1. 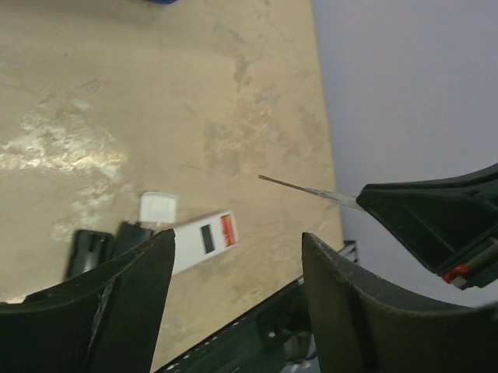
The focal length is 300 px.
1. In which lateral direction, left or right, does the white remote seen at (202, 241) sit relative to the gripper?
left
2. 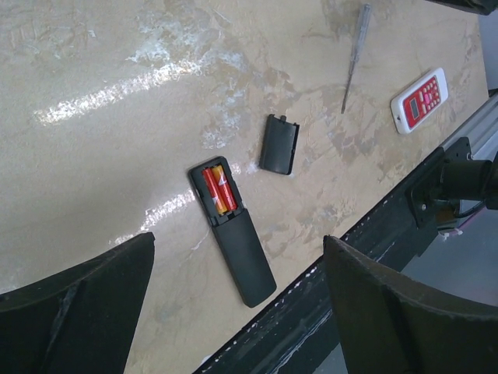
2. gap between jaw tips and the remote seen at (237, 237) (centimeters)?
approximately 13.9 centimeters
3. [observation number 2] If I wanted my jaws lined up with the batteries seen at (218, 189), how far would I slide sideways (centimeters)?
2.2 centimeters to the left
